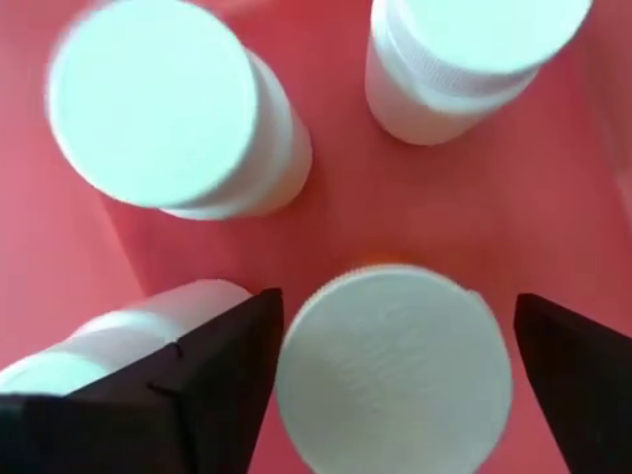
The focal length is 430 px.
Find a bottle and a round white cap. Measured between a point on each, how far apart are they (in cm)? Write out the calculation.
Bottle: pixel (460, 52), depth ~ 7.2 cm
Round white cap: pixel (395, 382), depth ~ 7.9 cm
Offset across the image ~ 5.9 cm
Depth offset = 7.9 - 7.2 = 0.7 cm
Straight-line distance = sqrt(offset across the image**2 + depth offset**2) = sqrt(5.9**2 + 0.7**2) = 5.9 cm
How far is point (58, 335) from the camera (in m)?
0.146
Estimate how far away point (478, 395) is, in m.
0.079
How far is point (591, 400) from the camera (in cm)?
7.8
